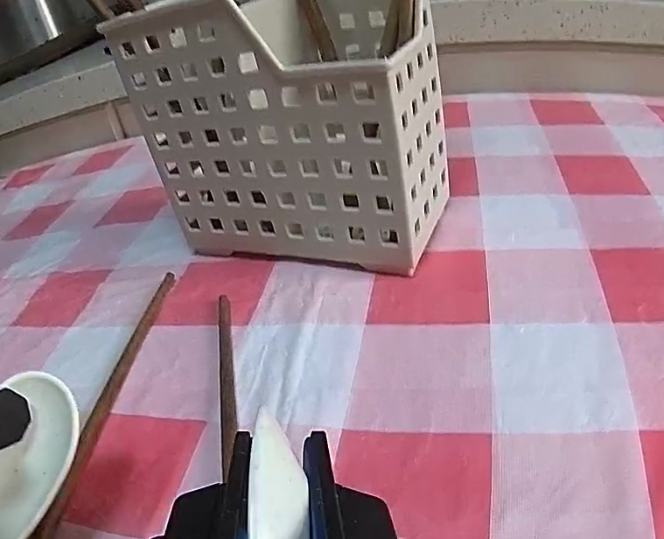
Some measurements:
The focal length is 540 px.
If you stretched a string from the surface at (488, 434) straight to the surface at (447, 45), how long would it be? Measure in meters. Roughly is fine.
0.36
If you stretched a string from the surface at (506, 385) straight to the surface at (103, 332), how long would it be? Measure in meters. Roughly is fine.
0.21
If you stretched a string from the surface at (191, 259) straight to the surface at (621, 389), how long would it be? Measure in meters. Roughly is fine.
0.24
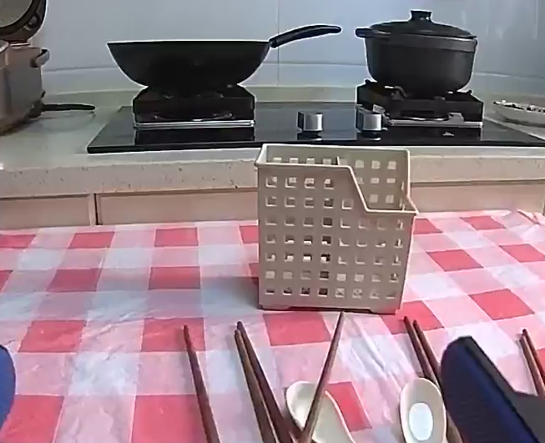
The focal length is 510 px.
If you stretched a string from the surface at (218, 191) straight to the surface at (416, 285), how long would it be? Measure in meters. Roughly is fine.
0.30
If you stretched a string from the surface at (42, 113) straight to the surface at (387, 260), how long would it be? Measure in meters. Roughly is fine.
0.91
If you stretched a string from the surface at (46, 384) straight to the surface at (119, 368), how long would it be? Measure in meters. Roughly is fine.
0.06
